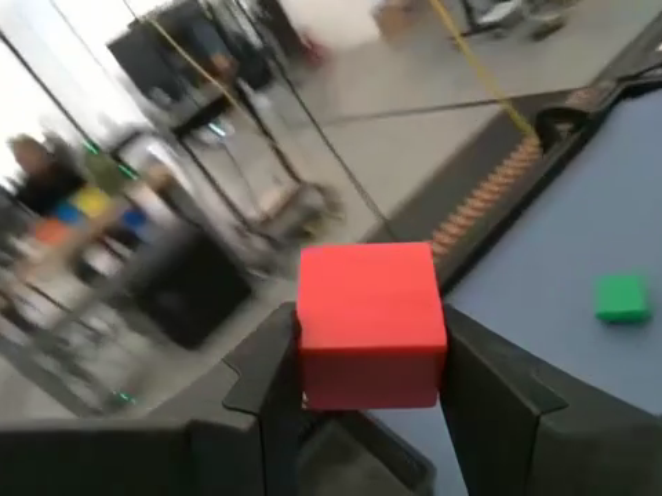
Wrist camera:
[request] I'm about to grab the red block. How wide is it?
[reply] It's about 30 mm across.
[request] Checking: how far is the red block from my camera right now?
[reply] 89 mm or so.
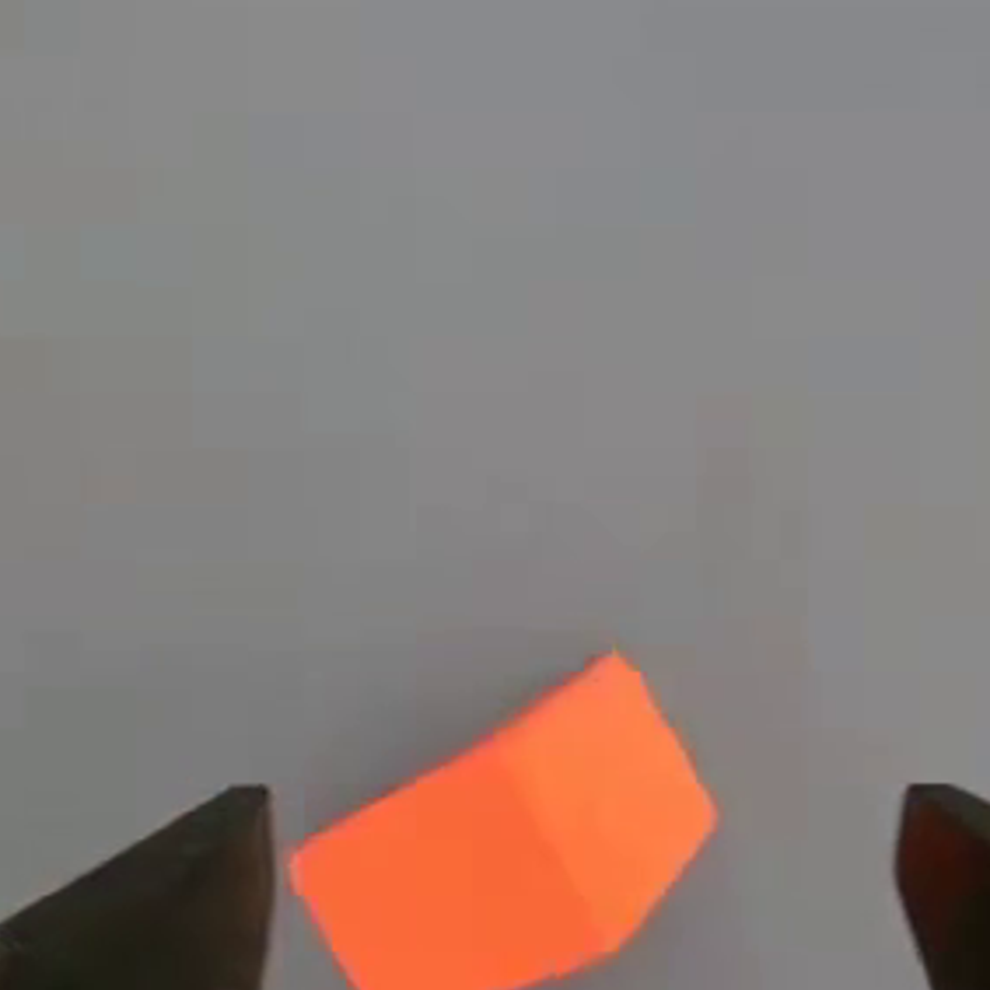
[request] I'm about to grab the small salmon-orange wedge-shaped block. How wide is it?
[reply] It's about 30 mm across.
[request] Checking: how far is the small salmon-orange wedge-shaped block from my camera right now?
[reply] 139 mm or so.
